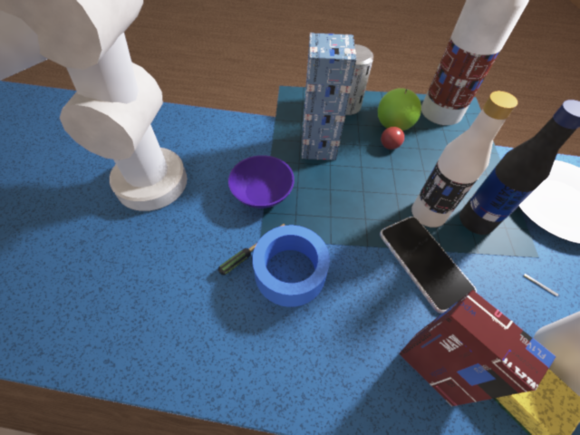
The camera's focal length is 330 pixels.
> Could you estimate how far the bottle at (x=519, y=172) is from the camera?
About 17.4 inches
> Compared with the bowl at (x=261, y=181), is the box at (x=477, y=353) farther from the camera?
No
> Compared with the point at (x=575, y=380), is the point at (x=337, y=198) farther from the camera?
Yes
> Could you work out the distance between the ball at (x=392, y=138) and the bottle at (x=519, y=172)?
About 9.2 inches
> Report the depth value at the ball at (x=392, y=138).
About 24.7 inches
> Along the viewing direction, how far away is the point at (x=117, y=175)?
About 22.1 inches
